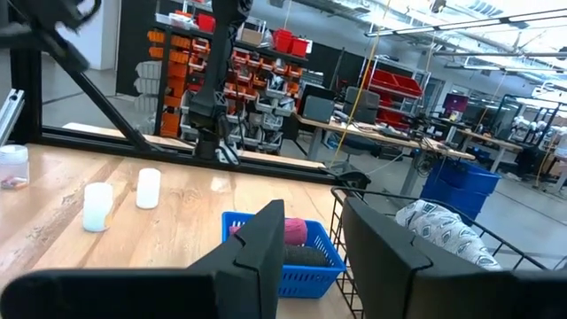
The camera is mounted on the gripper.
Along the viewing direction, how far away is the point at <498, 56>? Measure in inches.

About 177.9 inches

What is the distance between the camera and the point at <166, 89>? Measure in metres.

About 2.366 metres

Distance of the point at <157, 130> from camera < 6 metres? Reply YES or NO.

YES

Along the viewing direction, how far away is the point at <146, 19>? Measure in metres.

About 3.481 metres

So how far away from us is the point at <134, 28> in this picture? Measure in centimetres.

About 350.3 centimetres

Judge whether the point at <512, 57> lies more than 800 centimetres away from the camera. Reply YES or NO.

NO

